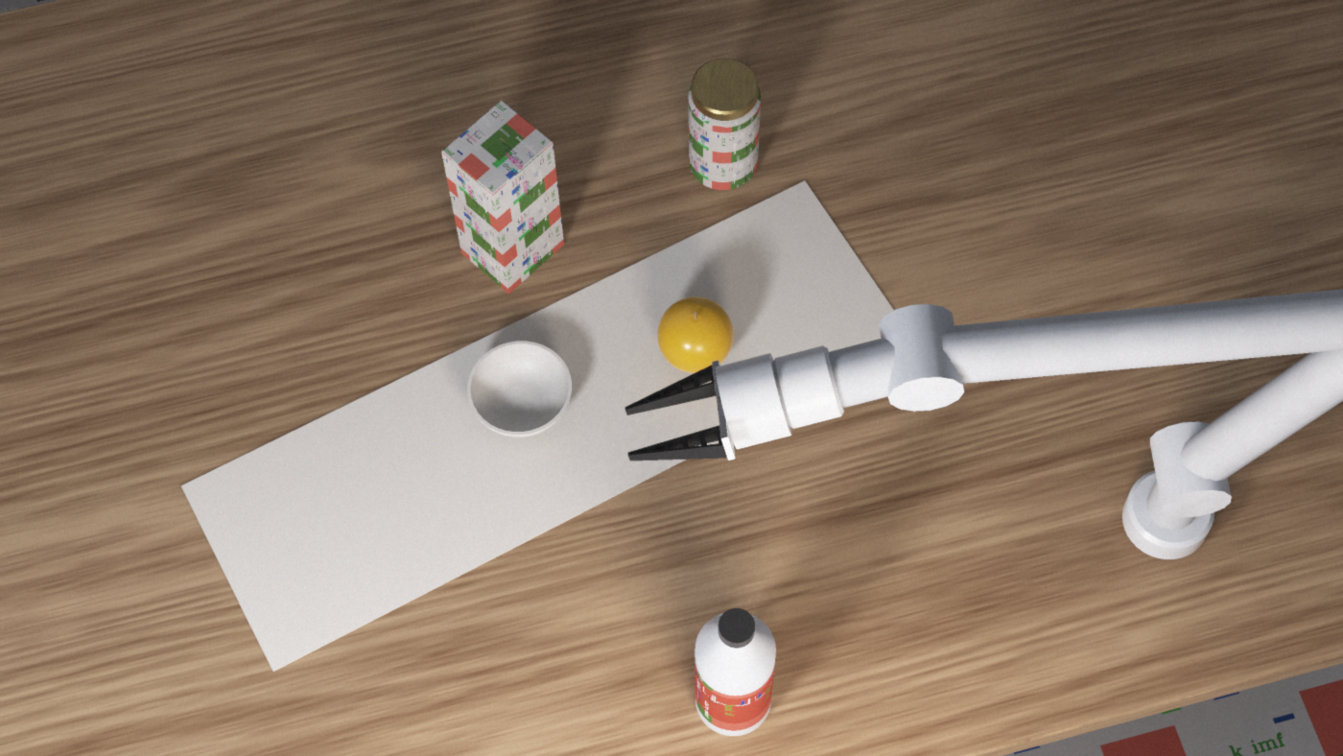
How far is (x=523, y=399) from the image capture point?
6.724 ft

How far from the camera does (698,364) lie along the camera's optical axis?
2.02 m

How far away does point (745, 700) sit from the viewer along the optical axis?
5.976 feet

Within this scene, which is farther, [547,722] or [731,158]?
[731,158]

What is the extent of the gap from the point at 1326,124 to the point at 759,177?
57.6 centimetres

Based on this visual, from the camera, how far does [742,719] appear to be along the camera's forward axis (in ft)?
6.12

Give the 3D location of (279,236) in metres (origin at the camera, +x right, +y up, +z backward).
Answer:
(-0.387, 0.140, -2.139)

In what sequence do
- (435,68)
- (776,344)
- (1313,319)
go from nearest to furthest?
(1313,319) → (776,344) → (435,68)

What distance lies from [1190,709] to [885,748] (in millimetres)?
923

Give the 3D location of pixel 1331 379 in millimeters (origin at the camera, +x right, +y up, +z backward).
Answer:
(520, -1, -1704)

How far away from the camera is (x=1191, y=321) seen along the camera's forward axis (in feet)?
5.44

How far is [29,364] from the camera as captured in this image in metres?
2.08

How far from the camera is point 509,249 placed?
2.04 meters

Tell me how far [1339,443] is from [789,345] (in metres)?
0.52

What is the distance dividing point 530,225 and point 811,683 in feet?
1.65

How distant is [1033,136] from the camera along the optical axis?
7.154ft

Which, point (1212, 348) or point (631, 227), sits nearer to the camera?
point (1212, 348)
